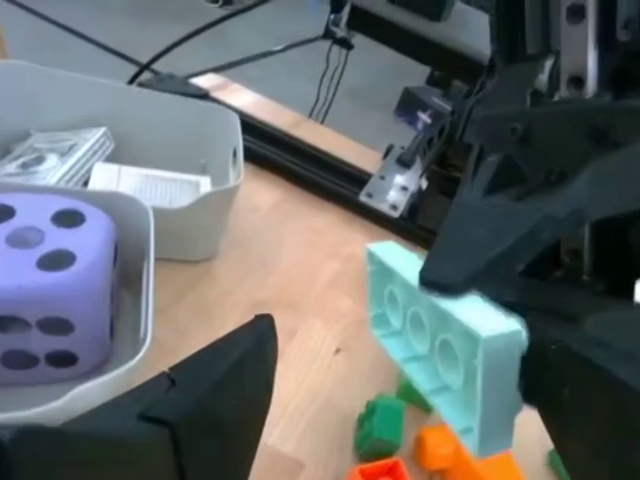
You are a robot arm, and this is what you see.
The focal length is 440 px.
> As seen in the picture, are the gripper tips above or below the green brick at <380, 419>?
above
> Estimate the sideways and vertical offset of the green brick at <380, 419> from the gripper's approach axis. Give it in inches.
0.2 inches right, 5.4 inches down
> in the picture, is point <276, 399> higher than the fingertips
no
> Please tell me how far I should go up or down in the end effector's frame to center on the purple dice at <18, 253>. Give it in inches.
0.8 inches down
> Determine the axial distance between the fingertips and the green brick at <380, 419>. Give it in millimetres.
128 millimetres
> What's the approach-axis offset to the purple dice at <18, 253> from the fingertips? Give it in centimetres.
10.6 centimetres
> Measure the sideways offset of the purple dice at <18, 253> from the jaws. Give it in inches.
7.0 inches left
